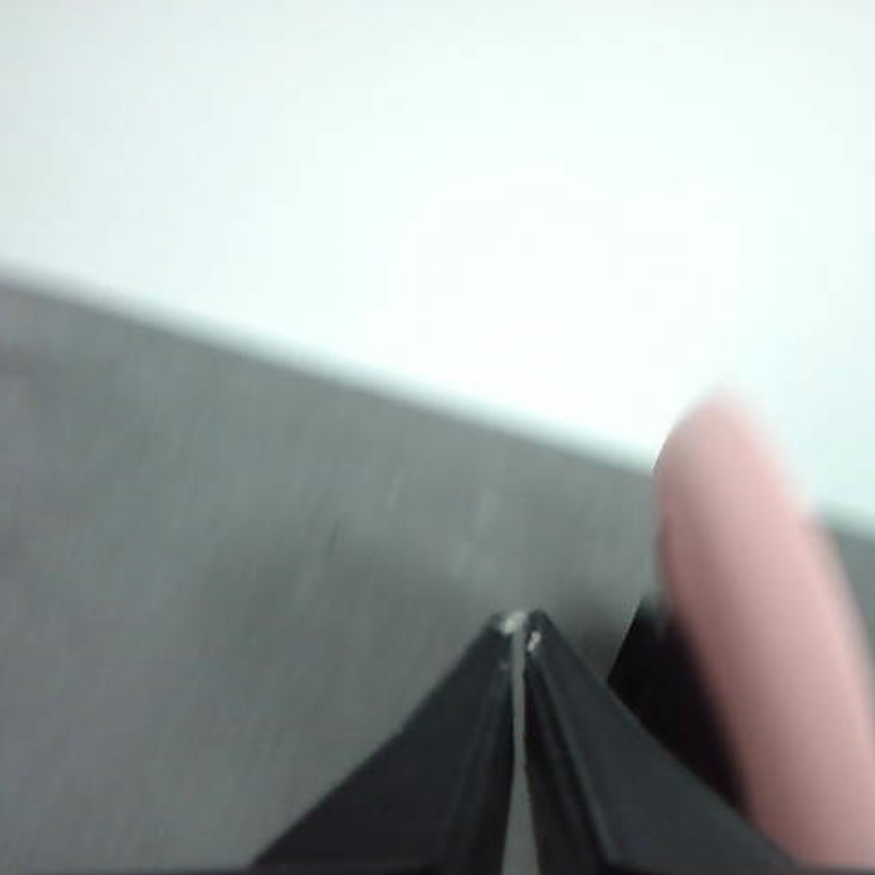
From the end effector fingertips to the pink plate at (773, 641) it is 13.2 cm.
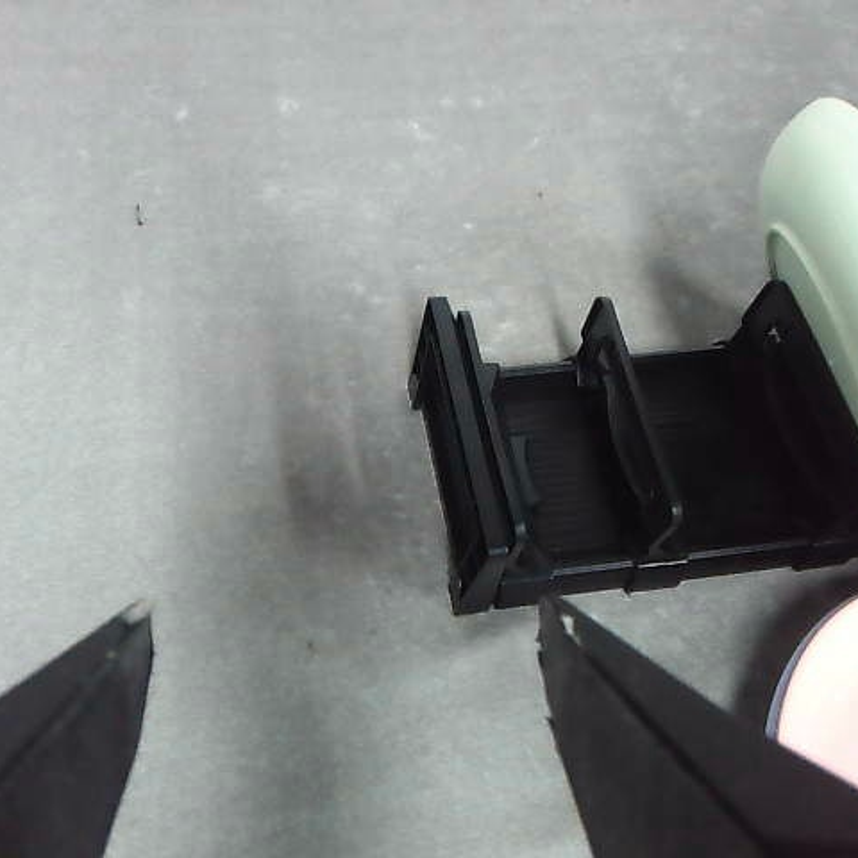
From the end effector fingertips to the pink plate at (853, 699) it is 32.3 cm.
